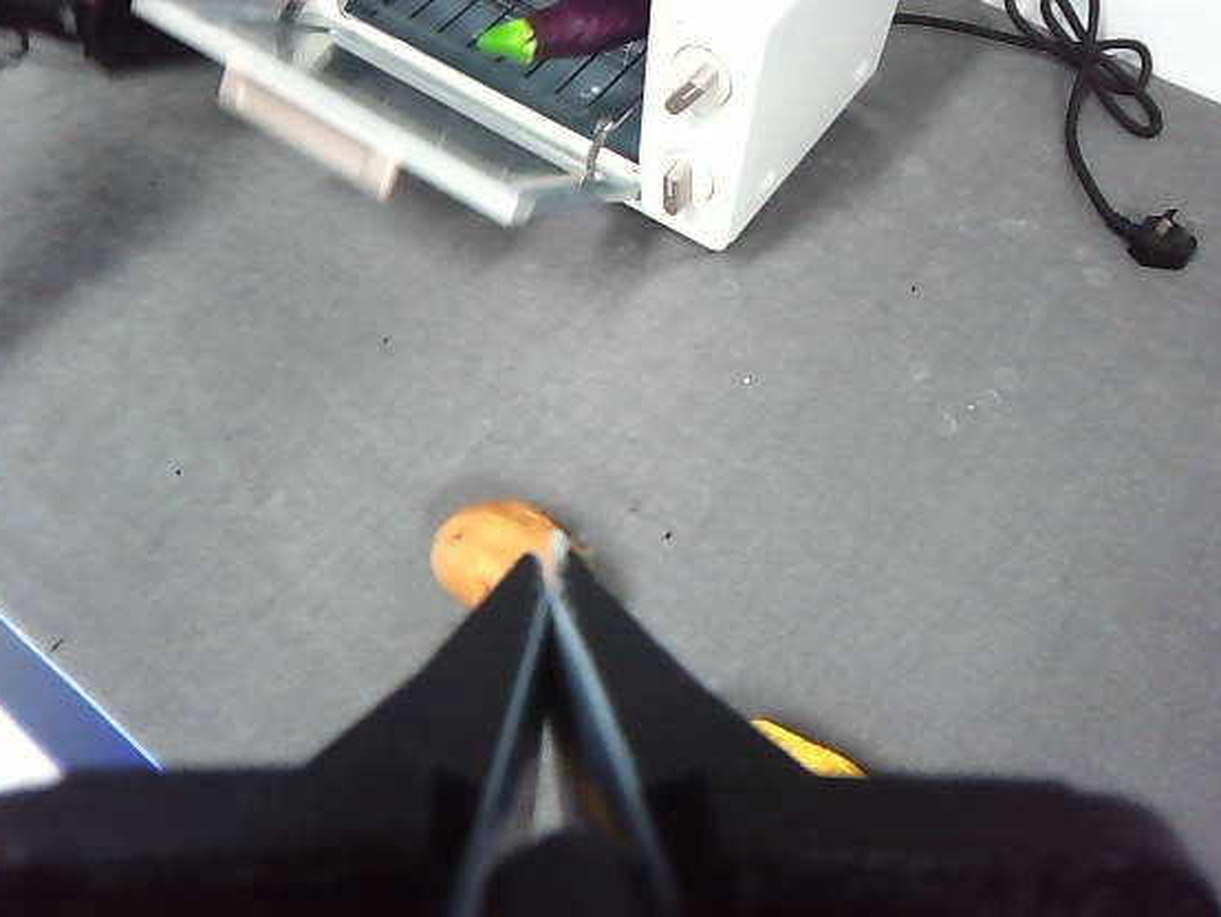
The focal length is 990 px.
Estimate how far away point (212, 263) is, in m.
0.65
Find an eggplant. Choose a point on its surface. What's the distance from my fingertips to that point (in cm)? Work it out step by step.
Where the fingertips would meet: pixel (552, 576), depth ≈ 13.4 cm
Eggplant: pixel (580, 20), depth ≈ 58.4 cm
Forward = object depth - fingertip depth = 58.4 - 13.4 = 45.0 cm
Right of the fingertips ≈ 1.6 cm
Down from the fingertips ≈ -24.0 cm
Distance = sqrt(forward^2 + right^2 + down^2) = sqrt(45.0^2 + 1.6^2 + (-24.0)^2) = 51.0 cm
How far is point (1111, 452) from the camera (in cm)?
58.1
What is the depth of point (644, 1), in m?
0.59
